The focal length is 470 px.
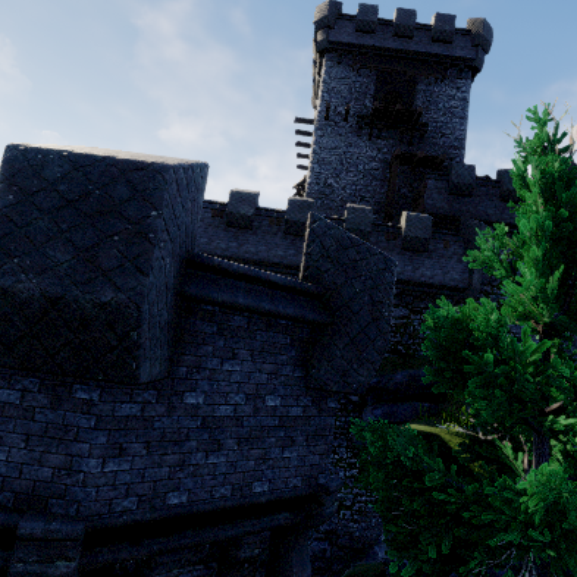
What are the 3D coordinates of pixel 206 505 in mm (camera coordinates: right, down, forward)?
(-840, 2238, 4976)

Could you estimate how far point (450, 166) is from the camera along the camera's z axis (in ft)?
88.9

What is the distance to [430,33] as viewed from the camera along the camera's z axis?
3016 cm

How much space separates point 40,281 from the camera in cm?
373

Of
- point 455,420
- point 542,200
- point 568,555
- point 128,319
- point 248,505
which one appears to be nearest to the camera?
point 128,319

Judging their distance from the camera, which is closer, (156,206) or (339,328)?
(156,206)

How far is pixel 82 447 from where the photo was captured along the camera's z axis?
4251mm

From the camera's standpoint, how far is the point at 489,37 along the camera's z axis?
30014 millimetres

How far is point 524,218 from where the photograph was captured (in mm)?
5634

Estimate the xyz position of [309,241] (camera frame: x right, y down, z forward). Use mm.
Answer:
(280, -629, 6176)

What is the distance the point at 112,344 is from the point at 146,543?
2235 mm

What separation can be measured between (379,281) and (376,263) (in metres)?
0.24

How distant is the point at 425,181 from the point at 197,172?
25120 millimetres

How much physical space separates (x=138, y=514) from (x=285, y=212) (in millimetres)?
20707

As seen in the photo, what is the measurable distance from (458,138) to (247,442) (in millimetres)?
29203

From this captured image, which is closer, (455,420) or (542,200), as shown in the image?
(542,200)

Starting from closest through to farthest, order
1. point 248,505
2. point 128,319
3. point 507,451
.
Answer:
point 128,319, point 248,505, point 507,451

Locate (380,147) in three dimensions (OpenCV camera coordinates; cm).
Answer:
(599, -912, 2975)

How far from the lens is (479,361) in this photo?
4.89 meters

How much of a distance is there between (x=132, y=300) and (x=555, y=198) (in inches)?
211

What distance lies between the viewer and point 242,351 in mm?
5307

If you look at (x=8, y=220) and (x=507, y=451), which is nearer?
(x=8, y=220)

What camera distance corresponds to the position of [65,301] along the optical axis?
3722mm
